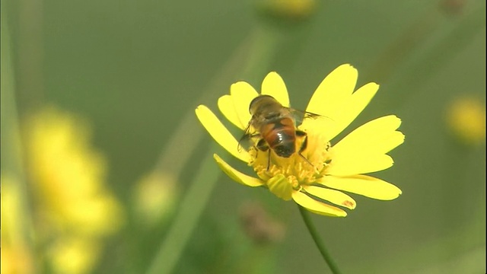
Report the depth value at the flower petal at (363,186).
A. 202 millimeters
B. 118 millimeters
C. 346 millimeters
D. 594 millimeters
A.
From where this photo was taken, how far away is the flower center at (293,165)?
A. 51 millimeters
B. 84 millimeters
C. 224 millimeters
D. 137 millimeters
C.
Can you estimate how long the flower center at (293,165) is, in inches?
0.6 inches
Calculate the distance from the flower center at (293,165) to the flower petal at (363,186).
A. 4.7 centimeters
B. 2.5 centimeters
B.
